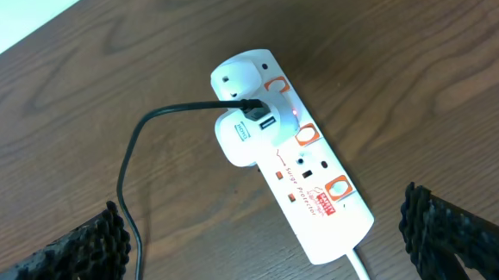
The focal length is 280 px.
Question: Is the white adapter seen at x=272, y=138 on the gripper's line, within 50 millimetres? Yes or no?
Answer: Yes.

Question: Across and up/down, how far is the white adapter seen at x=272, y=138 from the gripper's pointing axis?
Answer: 14 millimetres right, 33 millimetres down.

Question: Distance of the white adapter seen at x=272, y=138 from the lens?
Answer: 225 millimetres.

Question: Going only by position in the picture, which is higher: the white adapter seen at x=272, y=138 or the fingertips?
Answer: The white adapter seen at x=272, y=138.

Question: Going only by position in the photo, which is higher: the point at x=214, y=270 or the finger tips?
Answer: The finger tips.

